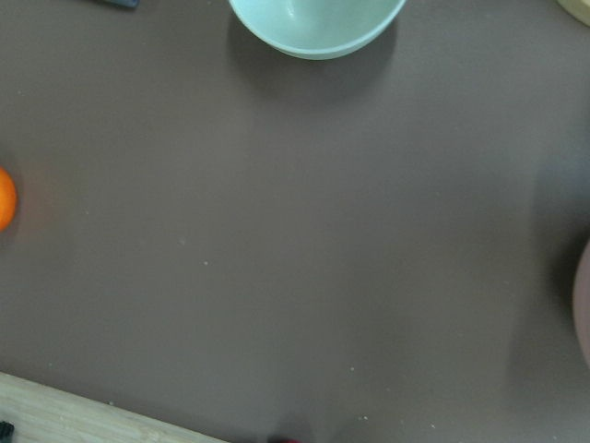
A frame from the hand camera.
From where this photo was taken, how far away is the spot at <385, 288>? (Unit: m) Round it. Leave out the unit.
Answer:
0.33
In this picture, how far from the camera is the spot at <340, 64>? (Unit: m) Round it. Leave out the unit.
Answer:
0.34
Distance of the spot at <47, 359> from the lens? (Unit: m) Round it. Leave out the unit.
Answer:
0.38
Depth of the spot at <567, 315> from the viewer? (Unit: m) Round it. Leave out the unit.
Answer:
0.31
